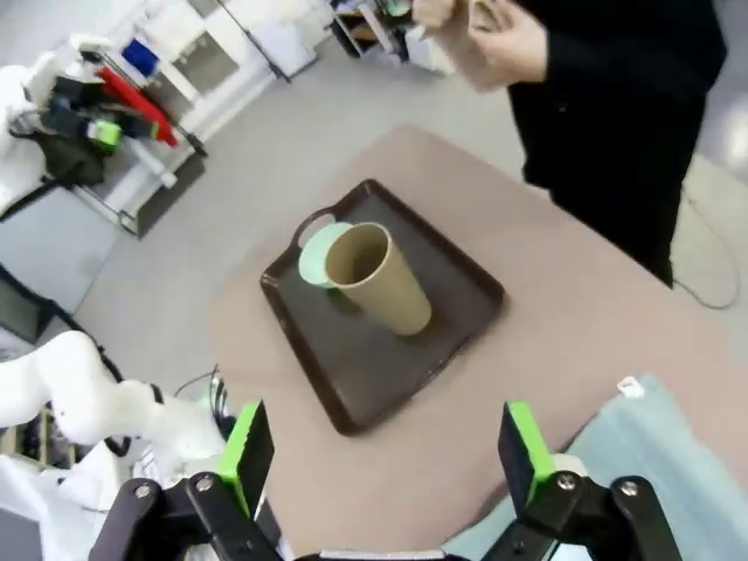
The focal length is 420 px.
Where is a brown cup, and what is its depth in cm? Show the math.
Position in the image: (378, 291)
Edge pixels: (351, 299), (408, 266)
Size in the image = sqrt((408 - 351)**2 + (299 - 266)**2) = 66 px
Physical size ~ 7.5 cm
Depth = focal length * physical size / size in the image = 420 * 7.5 / 66 = 47.7 cm
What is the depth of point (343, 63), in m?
3.251
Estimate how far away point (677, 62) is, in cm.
31.4
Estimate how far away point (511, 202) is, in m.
0.618
